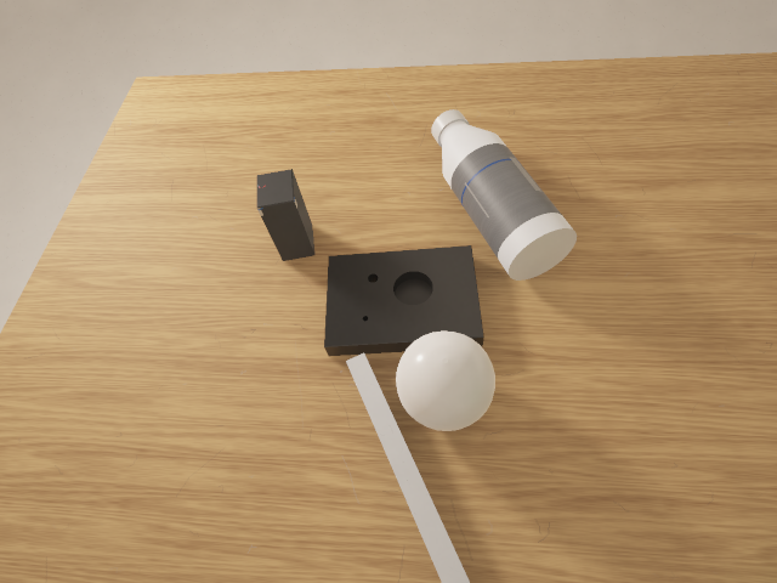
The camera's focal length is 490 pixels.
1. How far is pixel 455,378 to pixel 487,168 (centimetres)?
17 centimeters
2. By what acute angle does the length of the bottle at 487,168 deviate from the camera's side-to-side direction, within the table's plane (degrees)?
68°
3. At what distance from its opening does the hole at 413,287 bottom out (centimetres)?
1 centimeter
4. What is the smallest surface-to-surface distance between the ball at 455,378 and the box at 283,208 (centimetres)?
12 centimeters
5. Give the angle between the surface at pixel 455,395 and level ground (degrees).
38°
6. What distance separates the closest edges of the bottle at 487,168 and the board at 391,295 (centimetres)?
1 centimeter
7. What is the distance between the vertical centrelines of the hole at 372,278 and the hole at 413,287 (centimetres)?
3 centimeters
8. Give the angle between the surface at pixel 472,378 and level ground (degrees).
36°
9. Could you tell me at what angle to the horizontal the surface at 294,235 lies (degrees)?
90°
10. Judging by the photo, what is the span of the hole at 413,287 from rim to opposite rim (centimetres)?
3 centimeters
